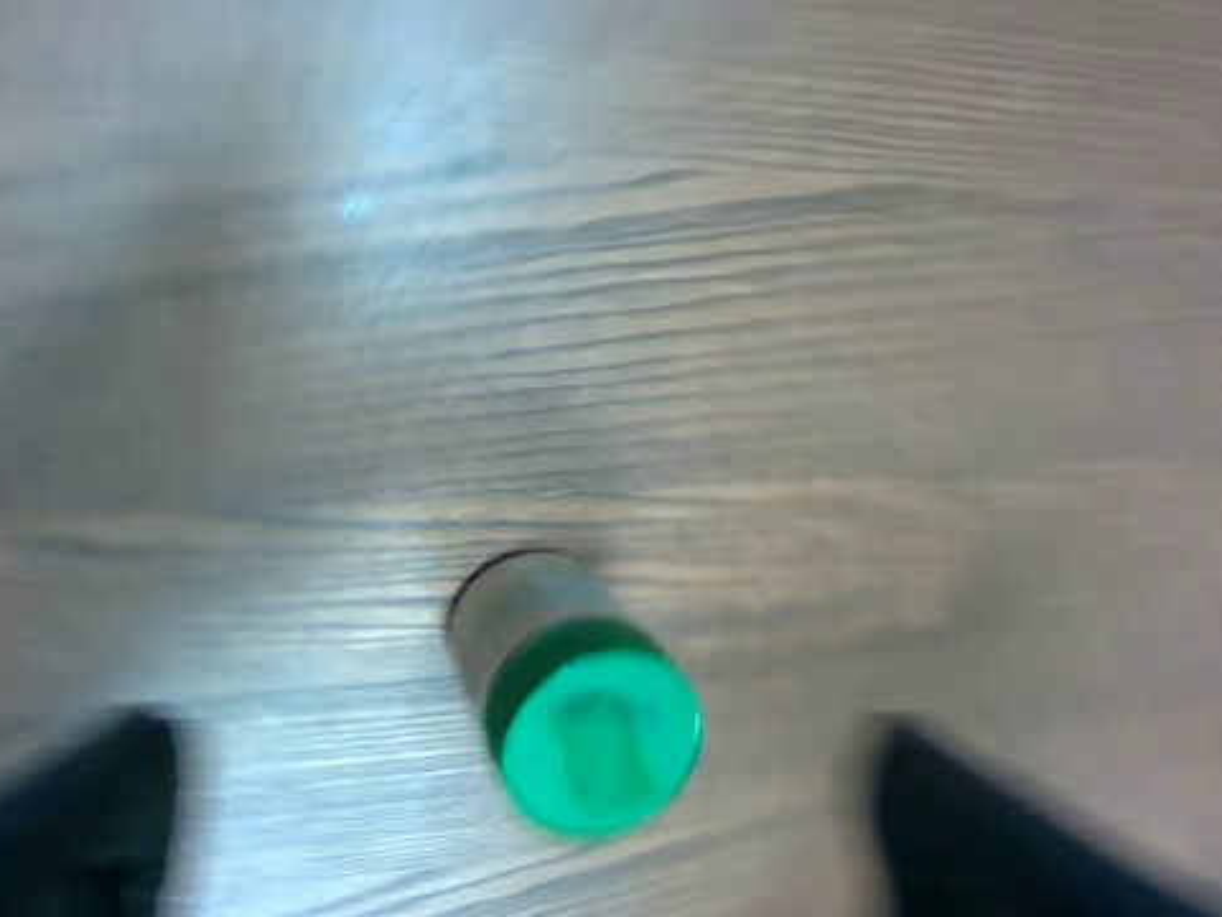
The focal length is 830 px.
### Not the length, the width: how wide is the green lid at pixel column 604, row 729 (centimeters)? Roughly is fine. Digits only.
6

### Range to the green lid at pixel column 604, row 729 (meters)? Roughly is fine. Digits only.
0.25

